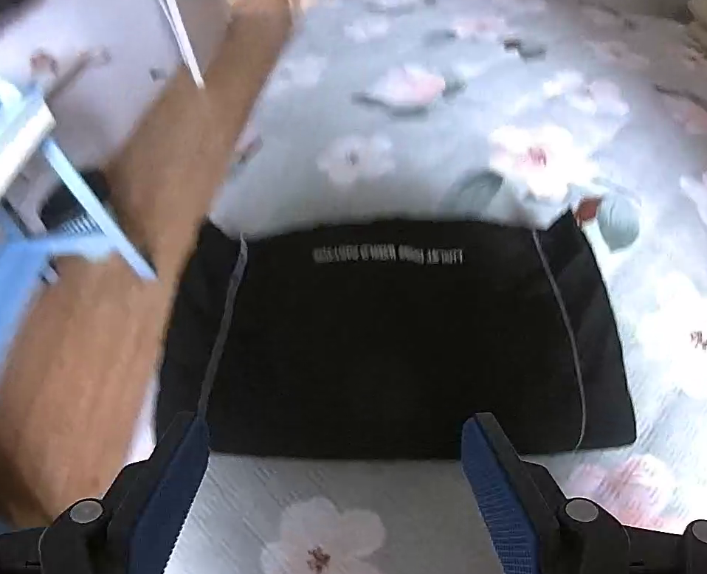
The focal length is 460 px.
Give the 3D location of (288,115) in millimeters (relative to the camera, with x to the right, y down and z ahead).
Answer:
(-141, -374, 939)

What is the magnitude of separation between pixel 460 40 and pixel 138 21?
192.5cm

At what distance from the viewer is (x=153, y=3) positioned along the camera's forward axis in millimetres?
2104

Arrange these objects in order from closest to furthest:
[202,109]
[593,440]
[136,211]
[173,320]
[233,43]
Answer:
[593,440] < [173,320] < [136,211] < [202,109] < [233,43]

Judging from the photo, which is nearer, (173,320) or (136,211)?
(173,320)

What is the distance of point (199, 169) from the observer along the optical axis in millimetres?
1868

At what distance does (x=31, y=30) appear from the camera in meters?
1.283

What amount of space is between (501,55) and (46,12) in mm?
1792

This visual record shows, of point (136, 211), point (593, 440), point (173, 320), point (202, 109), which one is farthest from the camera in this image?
point (202, 109)

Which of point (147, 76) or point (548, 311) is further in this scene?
point (147, 76)

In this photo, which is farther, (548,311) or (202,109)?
(202,109)

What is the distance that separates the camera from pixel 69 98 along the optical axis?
5.365 feet

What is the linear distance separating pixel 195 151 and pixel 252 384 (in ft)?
5.709

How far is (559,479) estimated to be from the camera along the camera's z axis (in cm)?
45.1

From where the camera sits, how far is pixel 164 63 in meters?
2.365

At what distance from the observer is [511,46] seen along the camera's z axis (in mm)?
1059

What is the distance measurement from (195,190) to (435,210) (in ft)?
4.438

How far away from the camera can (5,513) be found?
1006 mm

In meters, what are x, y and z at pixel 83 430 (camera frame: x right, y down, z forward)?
(-0.836, 0.443, 1.188)

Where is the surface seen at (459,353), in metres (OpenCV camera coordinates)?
(0.118, 0.073, 0.496)

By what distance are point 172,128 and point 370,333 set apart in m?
2.061

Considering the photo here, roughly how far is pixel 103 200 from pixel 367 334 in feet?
4.897

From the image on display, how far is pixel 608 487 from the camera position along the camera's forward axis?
447 mm
